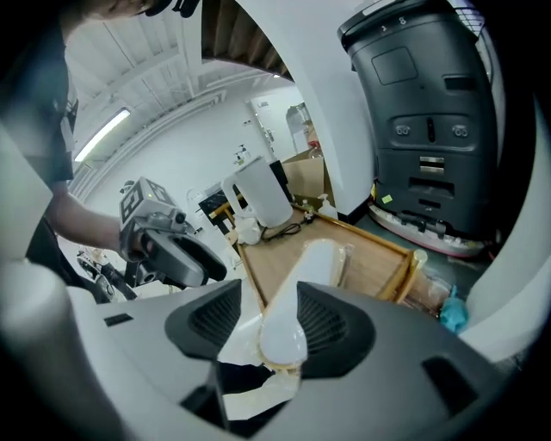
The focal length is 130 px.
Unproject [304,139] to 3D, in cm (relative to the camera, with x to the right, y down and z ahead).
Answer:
(38.4, -86.5, 122.8)

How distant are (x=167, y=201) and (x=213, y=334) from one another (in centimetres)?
20.4

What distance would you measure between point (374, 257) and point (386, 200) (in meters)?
0.55

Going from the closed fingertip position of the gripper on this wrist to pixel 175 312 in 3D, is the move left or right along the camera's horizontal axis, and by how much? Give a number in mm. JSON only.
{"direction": "left", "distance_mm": 42}

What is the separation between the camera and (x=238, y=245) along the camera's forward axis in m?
0.49

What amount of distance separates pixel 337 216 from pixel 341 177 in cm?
21.6

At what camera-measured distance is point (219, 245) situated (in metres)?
2.21

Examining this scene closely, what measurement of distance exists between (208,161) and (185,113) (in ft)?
4.06

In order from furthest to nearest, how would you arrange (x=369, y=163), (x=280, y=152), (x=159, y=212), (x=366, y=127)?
1. (x=280, y=152)
2. (x=369, y=163)
3. (x=366, y=127)
4. (x=159, y=212)

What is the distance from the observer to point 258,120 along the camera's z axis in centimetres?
277.2

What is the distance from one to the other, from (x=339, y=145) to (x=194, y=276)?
2.515 ft

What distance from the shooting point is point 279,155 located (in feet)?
10.60

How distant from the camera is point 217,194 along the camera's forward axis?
633 millimetres

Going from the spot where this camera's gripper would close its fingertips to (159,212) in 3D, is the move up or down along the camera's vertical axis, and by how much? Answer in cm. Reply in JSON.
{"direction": "up", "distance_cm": 6.5}

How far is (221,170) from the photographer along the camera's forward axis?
2.90m

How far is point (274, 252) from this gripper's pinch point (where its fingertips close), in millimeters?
286

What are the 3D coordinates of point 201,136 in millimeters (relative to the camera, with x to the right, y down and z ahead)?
(-1530, -1931, 2502)

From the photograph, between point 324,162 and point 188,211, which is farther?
point 188,211

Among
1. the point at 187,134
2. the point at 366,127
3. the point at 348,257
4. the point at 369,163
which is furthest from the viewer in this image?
the point at 187,134

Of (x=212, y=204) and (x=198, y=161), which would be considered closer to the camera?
(x=212, y=204)

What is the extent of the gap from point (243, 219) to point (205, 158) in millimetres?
2960

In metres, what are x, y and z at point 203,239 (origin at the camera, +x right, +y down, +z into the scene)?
(-1.494, 0.436, 2.808)

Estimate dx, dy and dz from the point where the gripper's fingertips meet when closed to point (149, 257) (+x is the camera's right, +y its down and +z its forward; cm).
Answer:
(-14.1, -0.6, 1.8)

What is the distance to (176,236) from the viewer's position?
17.9 cm

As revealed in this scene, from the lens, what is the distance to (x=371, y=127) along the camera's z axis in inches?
23.72

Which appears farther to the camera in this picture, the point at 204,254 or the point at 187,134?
the point at 187,134

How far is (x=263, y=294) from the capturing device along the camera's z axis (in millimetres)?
279
